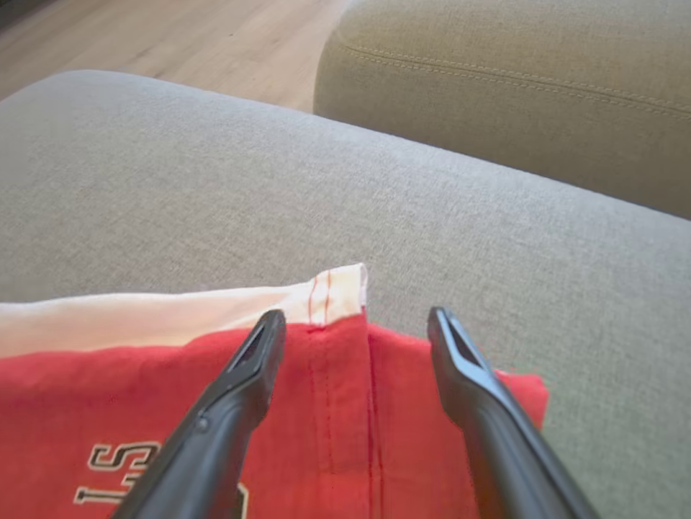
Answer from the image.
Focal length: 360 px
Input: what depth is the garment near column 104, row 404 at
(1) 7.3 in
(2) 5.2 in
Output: (2) 5.2 in
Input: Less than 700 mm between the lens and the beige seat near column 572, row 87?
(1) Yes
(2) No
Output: (1) Yes
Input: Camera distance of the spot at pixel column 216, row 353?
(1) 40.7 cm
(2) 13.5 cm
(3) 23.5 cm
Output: (2) 13.5 cm
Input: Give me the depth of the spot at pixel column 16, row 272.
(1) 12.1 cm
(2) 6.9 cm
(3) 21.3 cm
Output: (3) 21.3 cm
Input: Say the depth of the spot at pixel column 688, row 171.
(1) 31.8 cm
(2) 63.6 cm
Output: (1) 31.8 cm
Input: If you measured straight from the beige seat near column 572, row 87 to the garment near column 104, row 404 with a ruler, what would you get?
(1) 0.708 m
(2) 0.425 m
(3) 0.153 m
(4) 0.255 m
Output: (2) 0.425 m
